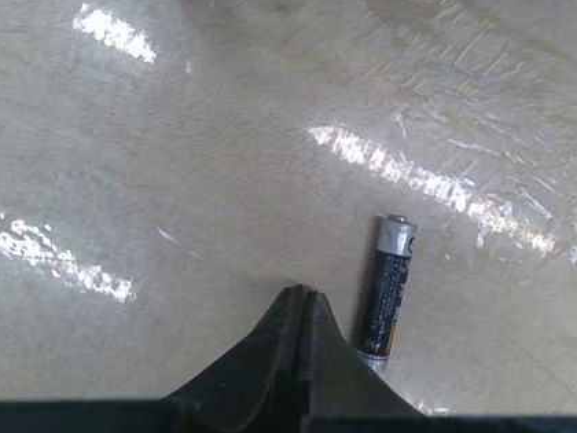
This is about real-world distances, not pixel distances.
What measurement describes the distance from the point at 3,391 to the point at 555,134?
0.17 metres

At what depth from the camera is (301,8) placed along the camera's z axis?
0.477ft

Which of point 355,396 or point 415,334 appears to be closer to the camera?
point 355,396

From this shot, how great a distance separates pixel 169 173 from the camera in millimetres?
147

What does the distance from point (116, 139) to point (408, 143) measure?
0.261 feet

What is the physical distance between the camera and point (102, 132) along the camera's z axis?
0.15 meters

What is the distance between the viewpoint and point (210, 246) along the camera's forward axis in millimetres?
149

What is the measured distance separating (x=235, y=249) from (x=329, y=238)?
26mm

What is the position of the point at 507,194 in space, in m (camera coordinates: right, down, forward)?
(0.064, -0.006, 0.151)

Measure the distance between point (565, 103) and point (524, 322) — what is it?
6.6cm

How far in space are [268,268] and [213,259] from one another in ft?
0.05

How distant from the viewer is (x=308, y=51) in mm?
146

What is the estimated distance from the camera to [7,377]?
5.90 inches

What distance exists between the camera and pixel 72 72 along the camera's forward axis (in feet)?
0.47

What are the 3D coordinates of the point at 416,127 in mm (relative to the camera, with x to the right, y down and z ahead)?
(36, -25, 149)

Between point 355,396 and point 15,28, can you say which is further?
point 15,28

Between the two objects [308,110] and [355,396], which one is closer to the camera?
[355,396]

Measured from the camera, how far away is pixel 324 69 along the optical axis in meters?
0.15

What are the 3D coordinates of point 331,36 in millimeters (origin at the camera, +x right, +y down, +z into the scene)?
(12, -49, 146)

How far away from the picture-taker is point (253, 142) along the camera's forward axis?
14.8cm

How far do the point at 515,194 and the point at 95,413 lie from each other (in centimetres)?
14.2
